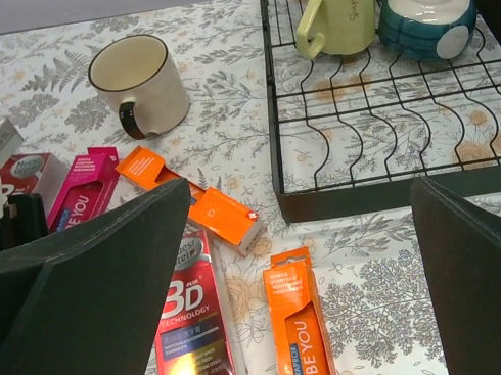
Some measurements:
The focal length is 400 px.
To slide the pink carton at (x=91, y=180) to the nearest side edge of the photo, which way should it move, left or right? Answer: left
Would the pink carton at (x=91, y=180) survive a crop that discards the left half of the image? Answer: no
